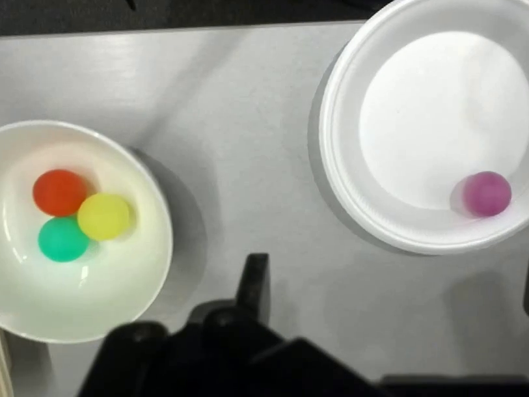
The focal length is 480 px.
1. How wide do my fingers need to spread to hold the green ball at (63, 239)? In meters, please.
0.036 meters
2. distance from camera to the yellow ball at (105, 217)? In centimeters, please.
40.0 centimeters
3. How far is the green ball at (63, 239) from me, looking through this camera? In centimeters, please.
40.0 centimeters
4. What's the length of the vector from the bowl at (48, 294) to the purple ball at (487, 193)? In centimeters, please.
39.0 centimeters
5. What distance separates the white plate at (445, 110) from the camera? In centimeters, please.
42.5 centimeters
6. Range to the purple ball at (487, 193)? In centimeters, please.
41.7 centimeters
